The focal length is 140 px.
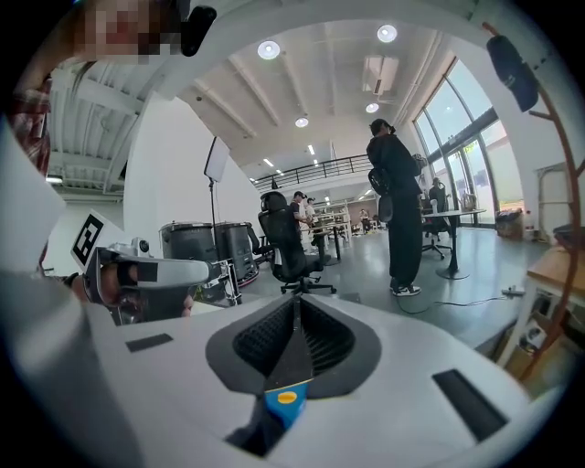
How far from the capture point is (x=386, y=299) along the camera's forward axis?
1.134 m

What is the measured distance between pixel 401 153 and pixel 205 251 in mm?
2232

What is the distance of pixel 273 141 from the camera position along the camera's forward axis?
20.197ft

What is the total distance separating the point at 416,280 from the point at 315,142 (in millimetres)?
7148

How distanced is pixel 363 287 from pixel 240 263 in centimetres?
178.1

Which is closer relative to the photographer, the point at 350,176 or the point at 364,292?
the point at 364,292

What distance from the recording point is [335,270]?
225.7 cm

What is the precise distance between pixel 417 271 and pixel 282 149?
7.375 metres

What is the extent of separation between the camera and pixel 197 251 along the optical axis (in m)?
1.339

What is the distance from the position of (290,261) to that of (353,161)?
6182 mm

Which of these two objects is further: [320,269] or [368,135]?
[368,135]

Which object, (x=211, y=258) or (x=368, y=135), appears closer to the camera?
(x=211, y=258)

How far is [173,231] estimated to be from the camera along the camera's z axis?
1.147 metres

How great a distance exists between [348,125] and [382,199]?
6430 millimetres

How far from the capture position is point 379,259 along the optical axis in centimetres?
239.5

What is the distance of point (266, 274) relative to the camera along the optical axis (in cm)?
255.7

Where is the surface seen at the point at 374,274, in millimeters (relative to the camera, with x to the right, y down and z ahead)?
(1135, 642, 1780)

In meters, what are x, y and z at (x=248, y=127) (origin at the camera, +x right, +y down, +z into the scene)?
(-2.170, -4.722, 5.308)

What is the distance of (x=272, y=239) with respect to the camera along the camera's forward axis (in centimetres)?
130.0

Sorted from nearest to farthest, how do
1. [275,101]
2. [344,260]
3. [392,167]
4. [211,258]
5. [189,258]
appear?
[392,167], [189,258], [211,258], [344,260], [275,101]

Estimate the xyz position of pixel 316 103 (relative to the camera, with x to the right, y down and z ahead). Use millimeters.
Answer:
(887, -5274, 4527)

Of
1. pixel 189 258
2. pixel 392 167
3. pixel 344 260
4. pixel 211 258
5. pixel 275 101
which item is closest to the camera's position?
pixel 392 167

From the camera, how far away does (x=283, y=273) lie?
1233 mm
